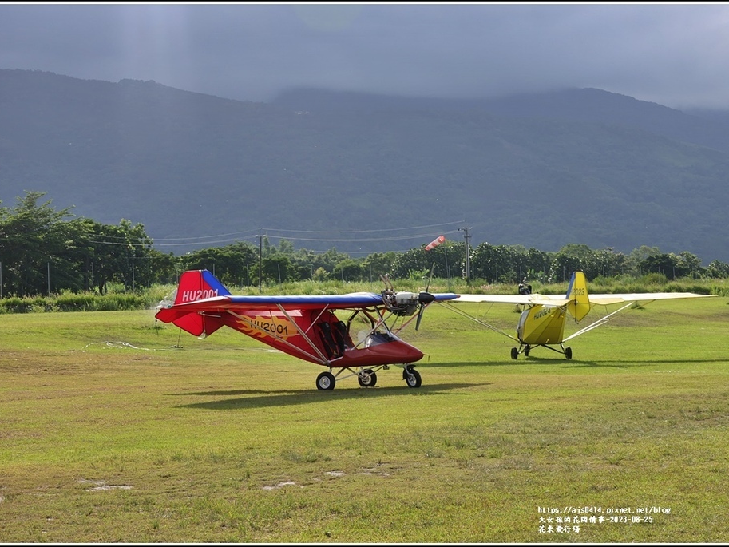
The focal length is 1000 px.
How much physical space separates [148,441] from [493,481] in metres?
6.19

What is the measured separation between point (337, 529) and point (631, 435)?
640 centimetres

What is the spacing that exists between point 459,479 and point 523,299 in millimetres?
23334

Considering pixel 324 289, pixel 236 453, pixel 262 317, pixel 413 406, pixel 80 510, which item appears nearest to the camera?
pixel 80 510

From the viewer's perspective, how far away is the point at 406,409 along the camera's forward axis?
19448mm

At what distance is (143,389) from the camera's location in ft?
79.2

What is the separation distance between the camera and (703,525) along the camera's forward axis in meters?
10.2

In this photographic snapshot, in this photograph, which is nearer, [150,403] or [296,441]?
[296,441]

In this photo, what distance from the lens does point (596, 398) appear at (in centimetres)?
1984

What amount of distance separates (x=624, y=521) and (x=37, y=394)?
16116 millimetres

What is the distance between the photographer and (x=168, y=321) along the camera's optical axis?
26223 millimetres

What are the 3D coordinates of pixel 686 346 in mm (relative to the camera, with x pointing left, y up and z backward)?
(-12481, -2819, -38697)

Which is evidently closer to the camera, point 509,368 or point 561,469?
point 561,469

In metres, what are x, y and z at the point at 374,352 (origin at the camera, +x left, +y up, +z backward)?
(-0.23, -1.89, -23.94)

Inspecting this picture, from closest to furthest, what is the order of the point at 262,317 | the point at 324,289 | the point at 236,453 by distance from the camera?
the point at 236,453 < the point at 262,317 < the point at 324,289

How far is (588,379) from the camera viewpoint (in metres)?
24.9

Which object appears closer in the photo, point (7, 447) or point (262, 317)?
point (7, 447)

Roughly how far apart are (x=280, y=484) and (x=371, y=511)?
1.76 meters

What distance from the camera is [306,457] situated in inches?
544

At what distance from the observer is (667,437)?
14.8 metres

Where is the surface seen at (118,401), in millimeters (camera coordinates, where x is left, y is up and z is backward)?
(5285, -2745, -21521)

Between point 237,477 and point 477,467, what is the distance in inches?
122

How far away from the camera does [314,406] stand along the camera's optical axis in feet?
67.2
